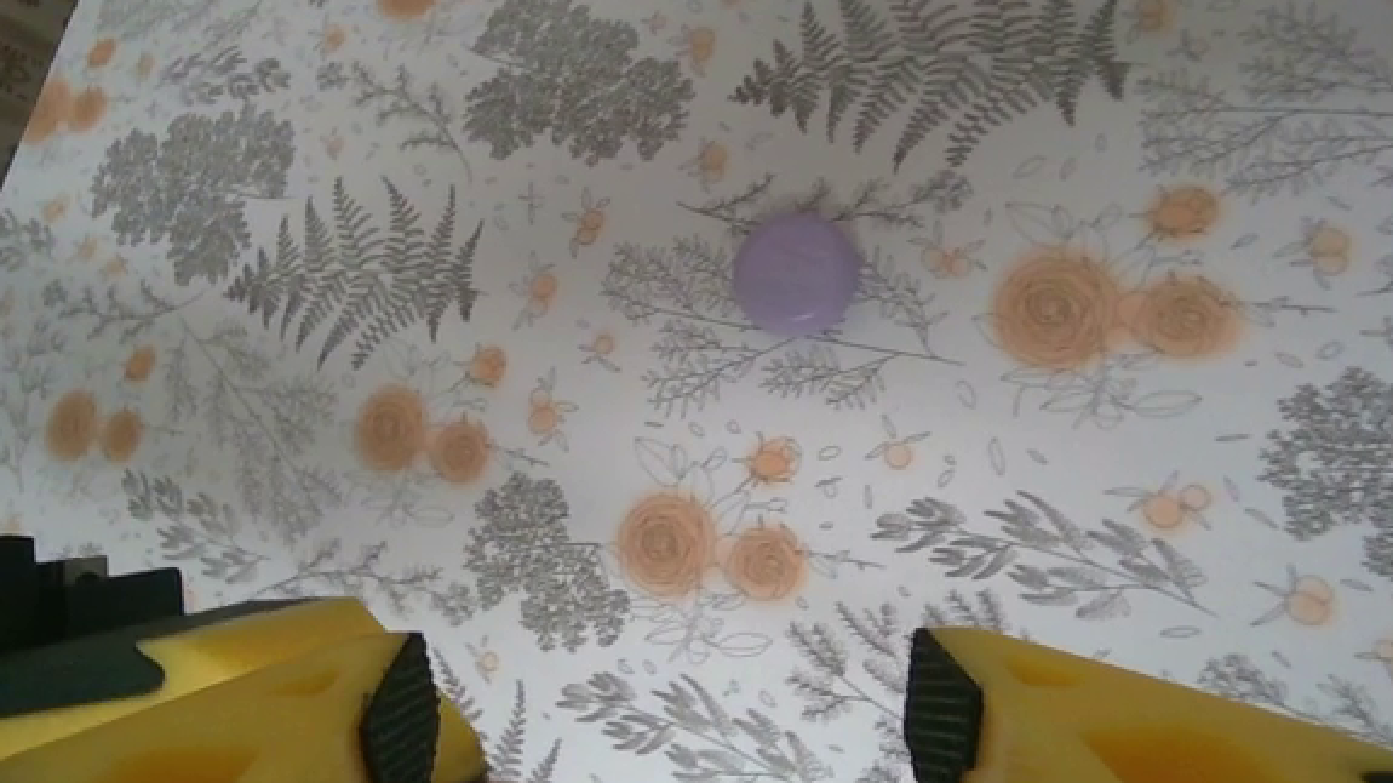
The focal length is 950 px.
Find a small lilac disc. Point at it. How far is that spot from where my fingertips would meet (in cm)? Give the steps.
Where the fingertips would meet: at (673, 675), depth ~ 9.3 cm
Small lilac disc: at (795, 265), depth ~ 36.4 cm
Forward = object depth - fingertip depth = 36.4 - 9.3 = 27.1 cm
Right of the fingertips ~ 5.1 cm
Down from the fingertips ~ -5.4 cm
Straight-line distance = sqrt(forward**2 + right**2 + down**2) = sqrt(27.1**2 + 5.1**2 + (-5.4)**2) = 28.1 cm
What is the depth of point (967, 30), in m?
0.385
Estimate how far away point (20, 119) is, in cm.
66.7
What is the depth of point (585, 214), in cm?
43.0
